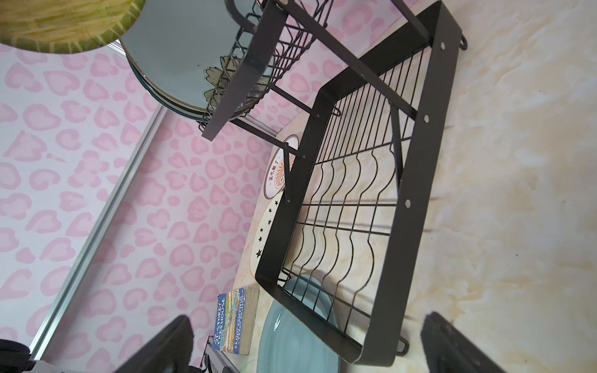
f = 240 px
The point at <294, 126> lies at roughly 821 mm from the camera.
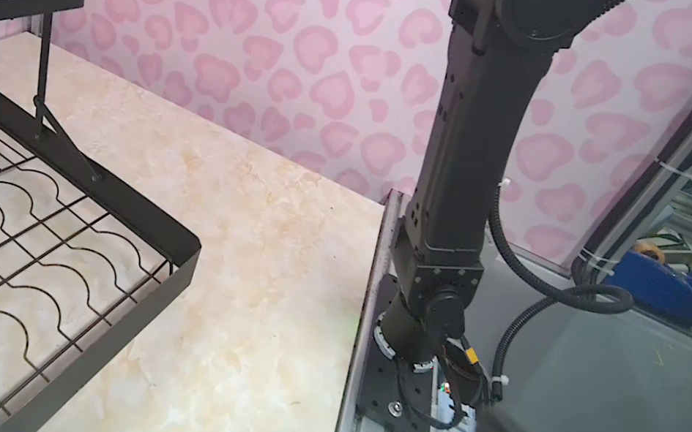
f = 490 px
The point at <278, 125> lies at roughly 843 mm from the camera.
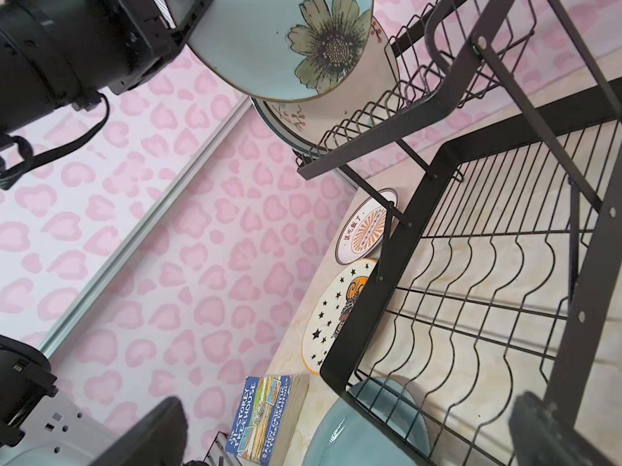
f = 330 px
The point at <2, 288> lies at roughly 685 mm from the camera.
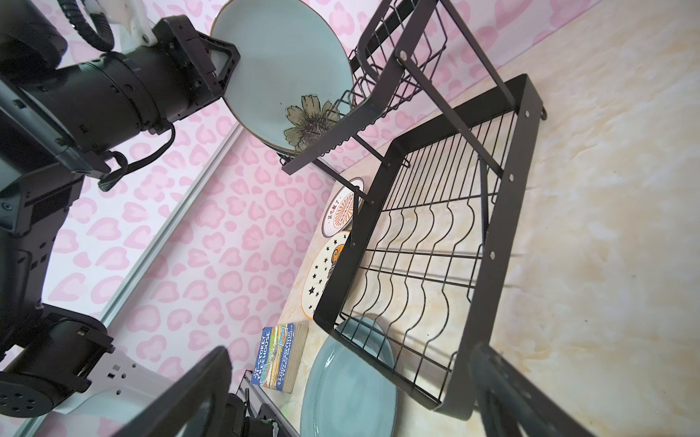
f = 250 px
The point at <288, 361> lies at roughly 535 mm from the camera.
